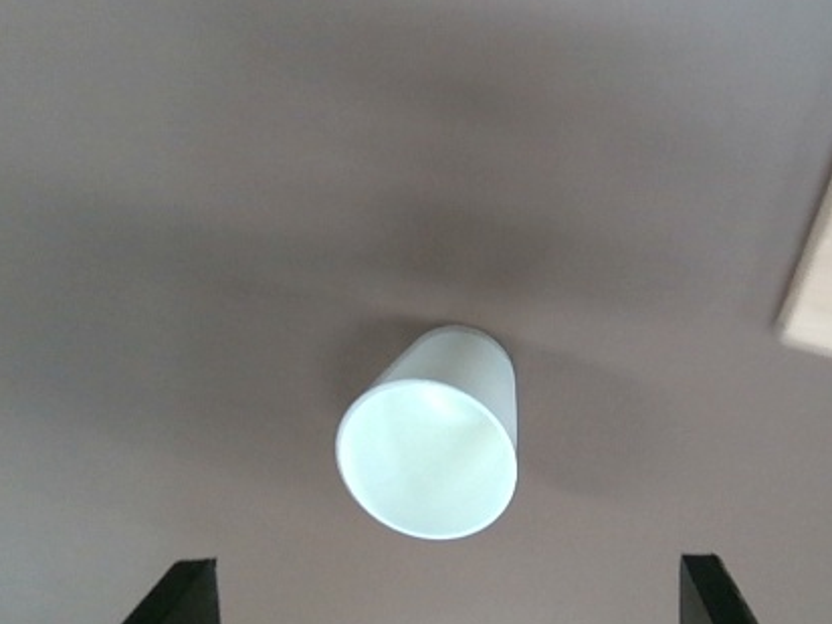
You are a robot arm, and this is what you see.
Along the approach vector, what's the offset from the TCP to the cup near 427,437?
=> about 0.22 metres
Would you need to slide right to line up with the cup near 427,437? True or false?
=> false
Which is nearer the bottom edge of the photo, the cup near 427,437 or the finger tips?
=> the finger tips
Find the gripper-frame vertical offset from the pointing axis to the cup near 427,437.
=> down: 0.04 metres
